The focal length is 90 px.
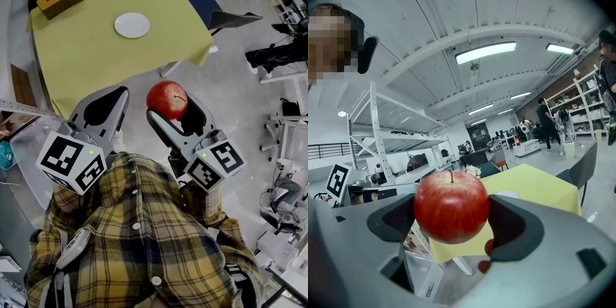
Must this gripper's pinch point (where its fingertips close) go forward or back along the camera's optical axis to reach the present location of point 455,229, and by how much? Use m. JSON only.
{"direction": "back", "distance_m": 0.046}

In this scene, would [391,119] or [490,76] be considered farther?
[490,76]

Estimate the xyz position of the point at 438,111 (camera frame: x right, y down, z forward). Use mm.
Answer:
(-998, -1888, 3695)

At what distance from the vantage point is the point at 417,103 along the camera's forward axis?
2.330m

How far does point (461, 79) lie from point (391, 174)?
287.1cm

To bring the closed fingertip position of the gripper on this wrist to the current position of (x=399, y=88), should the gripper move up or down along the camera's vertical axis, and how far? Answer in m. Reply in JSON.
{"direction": "up", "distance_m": 1.625}

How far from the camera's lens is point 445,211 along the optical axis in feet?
0.202

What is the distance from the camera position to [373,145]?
2.064 feet

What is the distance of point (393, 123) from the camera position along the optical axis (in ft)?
3.776

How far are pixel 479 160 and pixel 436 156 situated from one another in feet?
4.666

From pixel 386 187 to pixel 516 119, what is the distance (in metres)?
6.631

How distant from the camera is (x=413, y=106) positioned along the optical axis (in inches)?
85.83

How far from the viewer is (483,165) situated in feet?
4.121

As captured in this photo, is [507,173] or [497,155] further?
[497,155]

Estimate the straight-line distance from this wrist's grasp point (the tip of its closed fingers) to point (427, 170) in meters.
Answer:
1.034

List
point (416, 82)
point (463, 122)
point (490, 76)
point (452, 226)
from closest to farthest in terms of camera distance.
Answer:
1. point (452, 226)
2. point (416, 82)
3. point (490, 76)
4. point (463, 122)

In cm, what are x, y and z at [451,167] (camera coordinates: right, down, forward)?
(-26.2, 34.4, 227.3)

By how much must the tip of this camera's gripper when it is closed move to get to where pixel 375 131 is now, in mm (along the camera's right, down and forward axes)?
(-620, -216, 379)

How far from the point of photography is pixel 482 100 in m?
4.003

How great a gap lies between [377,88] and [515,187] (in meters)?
2.361

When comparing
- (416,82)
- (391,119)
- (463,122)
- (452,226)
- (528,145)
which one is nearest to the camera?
(452,226)

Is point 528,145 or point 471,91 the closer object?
point 471,91

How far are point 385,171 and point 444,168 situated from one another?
1.727 metres

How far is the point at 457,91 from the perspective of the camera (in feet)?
8.887

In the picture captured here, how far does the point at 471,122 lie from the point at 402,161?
4915mm

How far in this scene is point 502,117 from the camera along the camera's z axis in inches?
210.12

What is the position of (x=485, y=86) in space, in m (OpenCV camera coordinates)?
(0.867, -2.291, 2.653)
